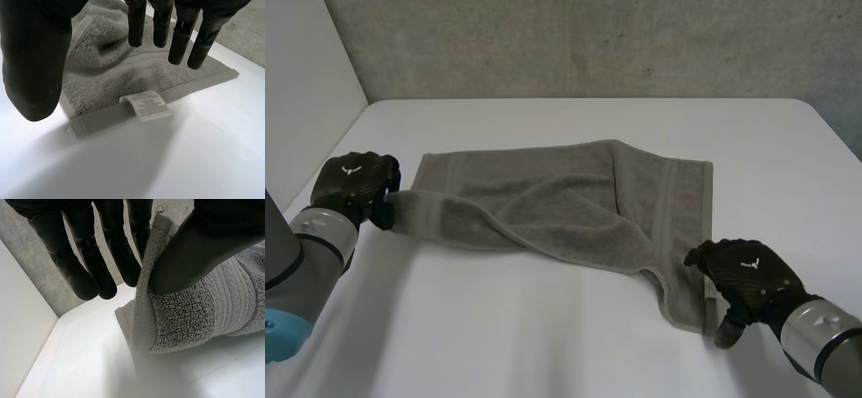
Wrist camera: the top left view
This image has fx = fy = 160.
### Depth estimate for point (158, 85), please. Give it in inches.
9.1 inches

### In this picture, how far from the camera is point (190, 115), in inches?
8.3 inches

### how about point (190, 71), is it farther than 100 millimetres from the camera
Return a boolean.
True

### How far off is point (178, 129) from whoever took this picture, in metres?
0.185 metres

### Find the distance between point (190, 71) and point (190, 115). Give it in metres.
0.114 metres

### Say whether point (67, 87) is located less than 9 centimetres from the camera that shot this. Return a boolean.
False

